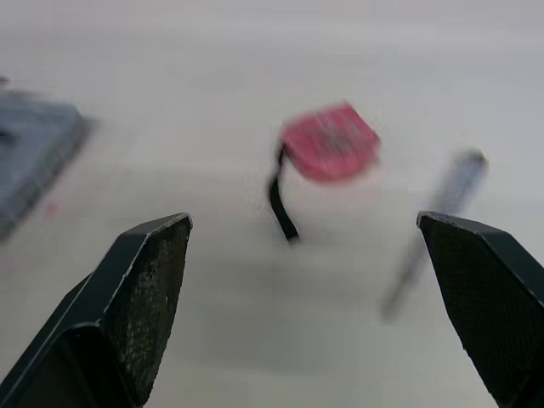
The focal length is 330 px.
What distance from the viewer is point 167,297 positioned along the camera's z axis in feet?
0.265

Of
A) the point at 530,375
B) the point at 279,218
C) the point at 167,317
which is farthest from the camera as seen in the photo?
the point at 279,218

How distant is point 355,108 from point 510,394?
233 mm

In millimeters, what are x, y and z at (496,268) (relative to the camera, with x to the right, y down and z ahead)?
(46, 13, 66)

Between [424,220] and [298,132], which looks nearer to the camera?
[424,220]

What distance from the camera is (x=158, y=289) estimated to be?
75mm

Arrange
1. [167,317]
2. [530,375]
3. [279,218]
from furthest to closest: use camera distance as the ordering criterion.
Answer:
[279,218] > [167,317] > [530,375]

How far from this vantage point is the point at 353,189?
0.701ft

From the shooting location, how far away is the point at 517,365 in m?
0.061

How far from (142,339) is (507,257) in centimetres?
7.5

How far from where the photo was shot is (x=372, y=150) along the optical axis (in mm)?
221

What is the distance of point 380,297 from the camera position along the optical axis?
0.143 m

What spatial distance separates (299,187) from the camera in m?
0.218

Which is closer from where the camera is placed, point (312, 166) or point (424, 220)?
point (424, 220)

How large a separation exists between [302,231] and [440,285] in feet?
0.349

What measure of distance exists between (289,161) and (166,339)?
170 mm

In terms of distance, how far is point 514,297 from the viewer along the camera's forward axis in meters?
0.062

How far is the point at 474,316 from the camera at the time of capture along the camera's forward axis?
2.90 inches

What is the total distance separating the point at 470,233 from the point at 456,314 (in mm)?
22

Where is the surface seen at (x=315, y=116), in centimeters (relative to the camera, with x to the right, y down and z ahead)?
(3.2, -6.4, 24.3)

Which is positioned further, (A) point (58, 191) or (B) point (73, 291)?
(A) point (58, 191)

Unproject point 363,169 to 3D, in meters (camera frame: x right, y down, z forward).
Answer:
(0.060, -0.022, 0.219)

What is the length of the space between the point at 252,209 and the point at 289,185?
0.103ft
